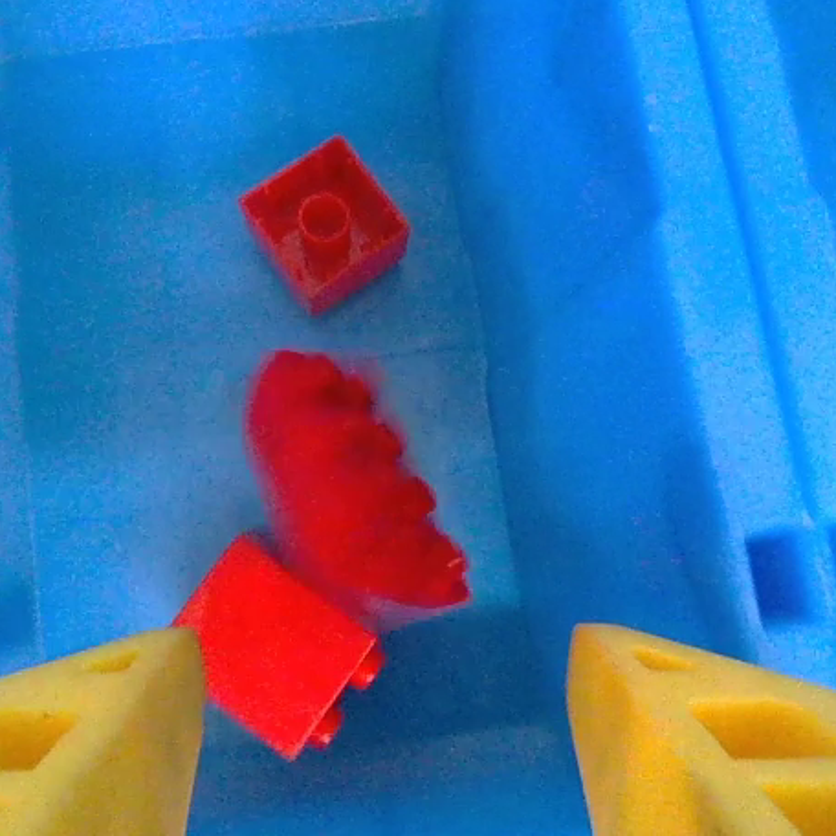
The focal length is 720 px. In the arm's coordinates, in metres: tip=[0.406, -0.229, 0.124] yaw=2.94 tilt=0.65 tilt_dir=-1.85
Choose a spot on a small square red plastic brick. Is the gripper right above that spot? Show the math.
Small square red plastic brick: at (323, 220)
Spot straight below the gripper: (364, 620)
Error right in the picture ≈ -0.011 m
Error up in the picture ≈ 0.097 m
Picture right, in the arm's axes = (cos(yaw), sin(yaw)) = (cos(2.94), sin(2.94)) = (-0.980, 0.200)
Picture up, in the arm's axes = (-sin(yaw), cos(yaw)) = (-0.200, -0.980)
Move = error right · picture right + error up · picture up = -0.011 · (-0.980, 0.200) + 0.097 · (-0.200, -0.980) = (-0.009, -0.097) m
Goal = tip + move = (0.406, -0.229) + (-0.009, -0.097) = (0.397, -0.326) m
Distance to move = √((-0.009)² + (-0.097)²) = 0.097 m
Lined up (within 0.02 m)? 0.097 ≥ 0.02, so no
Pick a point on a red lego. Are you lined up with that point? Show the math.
Red lego: at (283, 653)
Spot straight below the gripper: (364, 620)
Error right in the picture ≈ -0.018 m
Error up in the picture ≈ -0.007 m
Picture right, in the arm's axes = (cos(yaw), sin(yaw)) = (cos(2.94), sin(2.94)) = (-0.980, 0.200)
Picture up, in the arm's axes = (-sin(yaw), cos(yaw)) = (-0.200, -0.980)
Move = error right · picture right + error up · picture up = -0.018 · (-0.980, 0.200) + (-0.007) · (-0.200, -0.980) = (0.019, 0.003) m
Goal = tip + move = (0.406, -0.229) + (0.019, 0.003) = (0.425, -0.226) m
Distance to move = √(0.019² + 0.003²) = 0.019 m
Lined up (within 0.02 m)? 0.019 < 0.02, so yes
